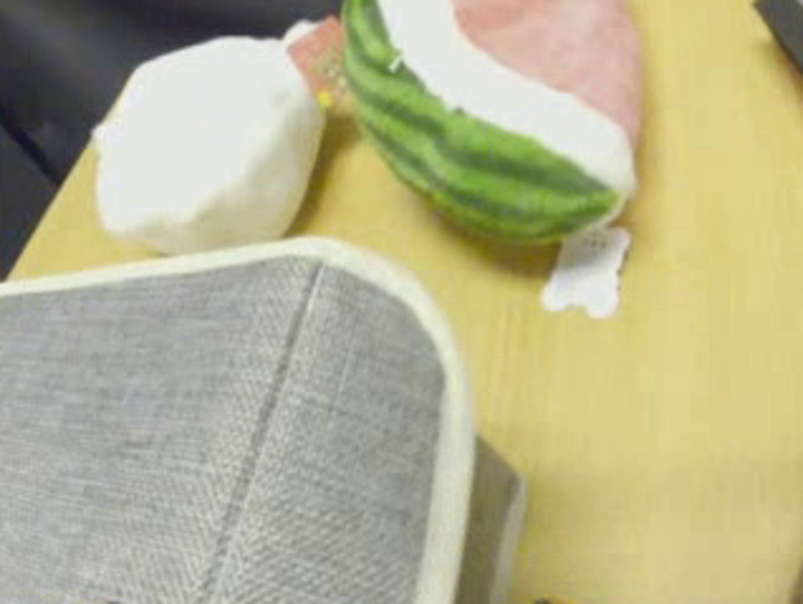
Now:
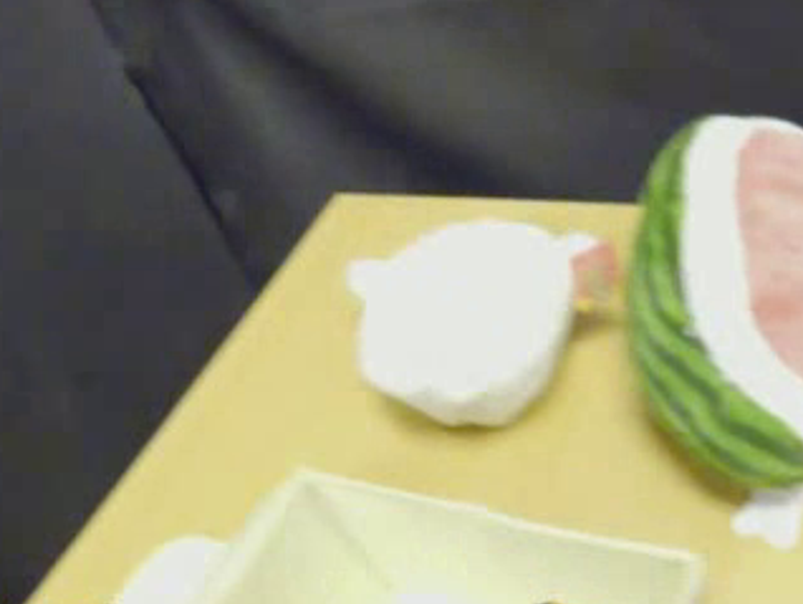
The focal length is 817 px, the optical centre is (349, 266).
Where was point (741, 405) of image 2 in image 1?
[473, 131]
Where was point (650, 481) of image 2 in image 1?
[436, 271]
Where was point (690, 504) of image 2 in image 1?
[487, 286]
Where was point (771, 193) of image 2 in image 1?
out of view
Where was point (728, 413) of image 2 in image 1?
[460, 143]
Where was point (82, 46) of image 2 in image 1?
out of view
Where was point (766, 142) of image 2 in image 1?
out of view
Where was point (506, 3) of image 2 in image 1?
out of view
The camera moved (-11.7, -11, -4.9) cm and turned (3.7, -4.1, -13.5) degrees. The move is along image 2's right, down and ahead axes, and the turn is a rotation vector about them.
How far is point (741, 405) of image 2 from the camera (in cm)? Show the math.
Same point in image 1: (473, 131)
Lens distortion: too large to triangulate
Depth by eye ≈ 38.7 cm
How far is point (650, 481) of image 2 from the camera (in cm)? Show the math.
Same point in image 1: (436, 271)
Lens distortion: too large to triangulate
Depth by eye ≈ 47.5 cm
